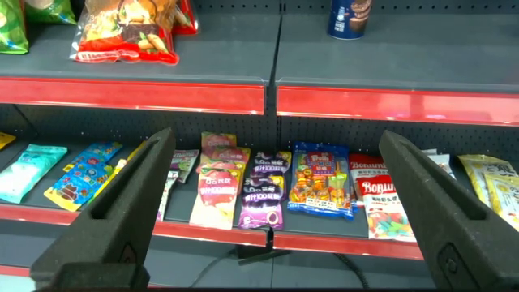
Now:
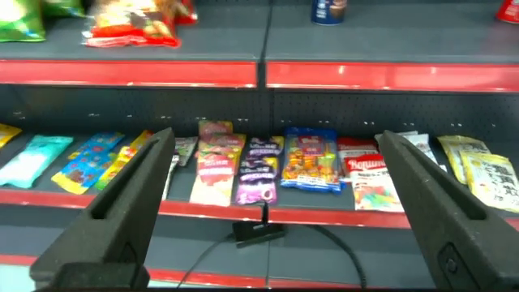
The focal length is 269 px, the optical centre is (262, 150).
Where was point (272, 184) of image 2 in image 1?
[278, 206]
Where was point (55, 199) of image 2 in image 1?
[49, 215]
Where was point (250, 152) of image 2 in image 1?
[255, 169]
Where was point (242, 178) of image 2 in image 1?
[245, 199]
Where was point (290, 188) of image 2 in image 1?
[298, 212]
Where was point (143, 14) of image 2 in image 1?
[137, 26]
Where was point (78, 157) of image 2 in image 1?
[72, 170]
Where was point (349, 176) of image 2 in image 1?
[363, 199]
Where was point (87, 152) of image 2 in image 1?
[82, 164]
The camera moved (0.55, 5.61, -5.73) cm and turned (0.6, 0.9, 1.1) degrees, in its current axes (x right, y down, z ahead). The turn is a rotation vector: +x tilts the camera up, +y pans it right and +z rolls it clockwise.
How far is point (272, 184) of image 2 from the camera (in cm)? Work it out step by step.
Same point in image 1: (278, 206)
Lens distortion: small
With the camera's turn undone = (278, 206) rotated by (-0.6, -0.9, -1.1) degrees = (275, 209)
Shift in y = 209 - 184 = 25 px
Pixels from centre = 209 - 150 = 59 px
Depth = (focal length × move down - pixels from centre × move ahead) / shift = (269 × 5.61 - 59 × (-5.73)) / 25 = (1509.09 - (-338.07)) / 25 = 1847.16 / 25 = 73.9 cm
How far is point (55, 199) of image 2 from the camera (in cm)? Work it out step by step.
Same point in image 1: (49, 215)
Lens distortion: small
With the camera's turn undone = (49, 215) rotated by (-0.6, -0.9, -1.1) degrees = (43, 223)
Shift in y = 223 - 199 = 24 px
Pixels from centre = 223 - 150 = 73 px
Depth = (focal length × move down - pixels from centre × move ahead) / shift = (269 × 5.61 - 73 × (-5.73)) / 24 = (1509.09 - (-418.29)) / 24 = 1927.38 / 24 = 80.3 cm
